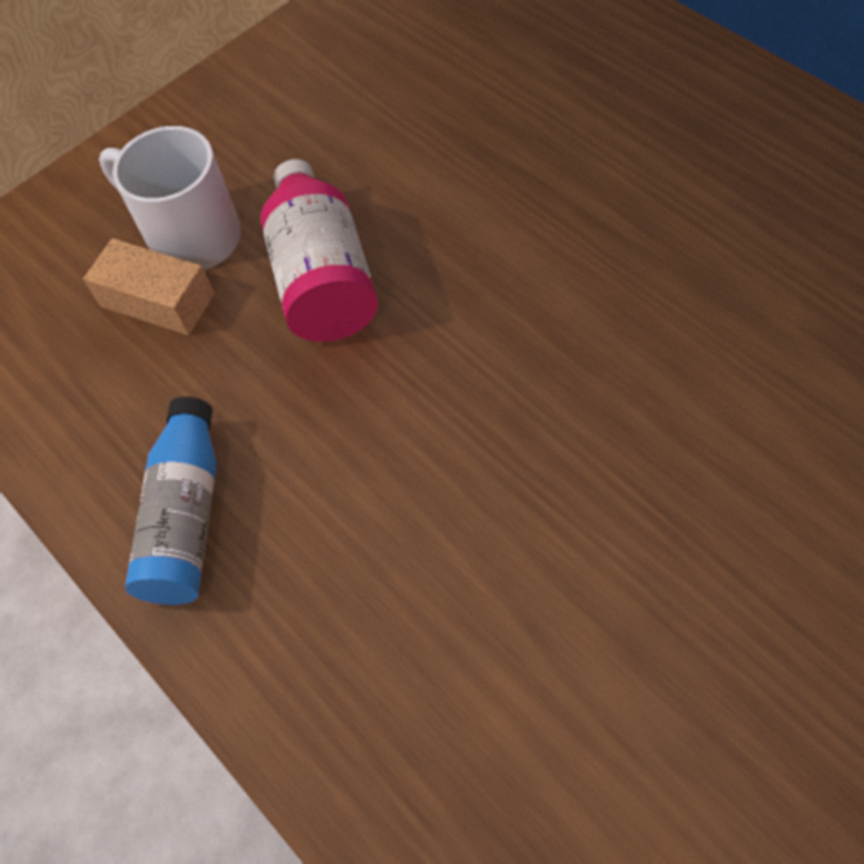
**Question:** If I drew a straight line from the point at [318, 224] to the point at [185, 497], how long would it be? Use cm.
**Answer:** 21.6 cm

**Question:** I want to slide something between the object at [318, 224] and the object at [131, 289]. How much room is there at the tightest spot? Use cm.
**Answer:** 5.0 cm

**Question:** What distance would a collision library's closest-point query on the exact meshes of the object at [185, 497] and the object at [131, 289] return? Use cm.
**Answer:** 7.7 cm

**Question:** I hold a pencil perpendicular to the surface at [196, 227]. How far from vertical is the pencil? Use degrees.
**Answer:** 90 degrees

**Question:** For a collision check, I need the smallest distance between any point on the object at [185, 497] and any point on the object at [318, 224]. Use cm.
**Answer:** 7.8 cm

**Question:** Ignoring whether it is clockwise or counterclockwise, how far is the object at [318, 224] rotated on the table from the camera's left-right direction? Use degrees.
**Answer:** 74 degrees

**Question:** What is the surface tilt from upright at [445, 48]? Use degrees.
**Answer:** 90 degrees

